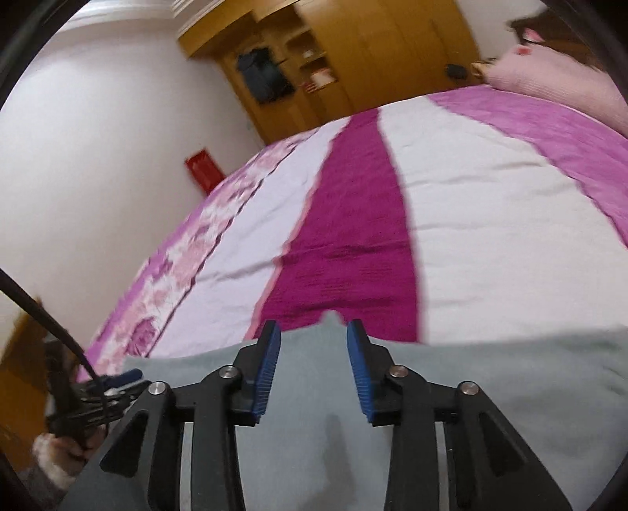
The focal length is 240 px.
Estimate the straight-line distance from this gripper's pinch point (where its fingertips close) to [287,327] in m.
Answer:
0.12

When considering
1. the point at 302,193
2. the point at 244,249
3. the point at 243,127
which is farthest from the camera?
the point at 243,127

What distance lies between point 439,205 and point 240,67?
11.287ft

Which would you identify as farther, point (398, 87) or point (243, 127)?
point (243, 127)

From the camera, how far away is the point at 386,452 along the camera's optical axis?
112 millimetres

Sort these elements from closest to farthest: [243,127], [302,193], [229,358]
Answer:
[229,358], [302,193], [243,127]

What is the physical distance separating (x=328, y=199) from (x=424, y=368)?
0.34 meters

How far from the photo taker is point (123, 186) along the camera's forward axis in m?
1.36

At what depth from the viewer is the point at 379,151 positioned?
1.683 ft

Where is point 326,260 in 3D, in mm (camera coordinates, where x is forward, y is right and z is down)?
(294, 16, -5)

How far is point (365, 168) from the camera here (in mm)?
466

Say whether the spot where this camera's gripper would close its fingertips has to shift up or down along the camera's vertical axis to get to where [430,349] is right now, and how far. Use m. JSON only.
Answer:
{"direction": "down", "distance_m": 0.025}

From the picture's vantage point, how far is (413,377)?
7.3cm

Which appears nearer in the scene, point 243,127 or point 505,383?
point 505,383

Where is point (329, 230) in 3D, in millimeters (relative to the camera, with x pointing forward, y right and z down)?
(343, 23, -48)

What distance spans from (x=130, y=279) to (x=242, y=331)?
65.45 inches

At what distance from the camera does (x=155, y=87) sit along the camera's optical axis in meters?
1.56

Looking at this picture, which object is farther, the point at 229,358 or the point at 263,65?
the point at 263,65

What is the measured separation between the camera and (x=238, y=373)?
0.251 ft

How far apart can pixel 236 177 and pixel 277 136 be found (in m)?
2.50

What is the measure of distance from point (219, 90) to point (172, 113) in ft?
3.45

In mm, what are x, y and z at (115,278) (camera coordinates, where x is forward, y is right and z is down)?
(1263, -1382, 103)

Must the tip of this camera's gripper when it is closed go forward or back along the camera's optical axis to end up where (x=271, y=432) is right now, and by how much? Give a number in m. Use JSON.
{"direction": "forward", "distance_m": 0.024}

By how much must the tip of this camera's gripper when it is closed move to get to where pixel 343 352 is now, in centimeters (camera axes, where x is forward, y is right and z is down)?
(5.3, 2.2, 3.3)

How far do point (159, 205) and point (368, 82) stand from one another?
7.630 feet

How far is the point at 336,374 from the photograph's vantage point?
17.2 centimetres

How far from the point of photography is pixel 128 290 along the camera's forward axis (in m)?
0.59
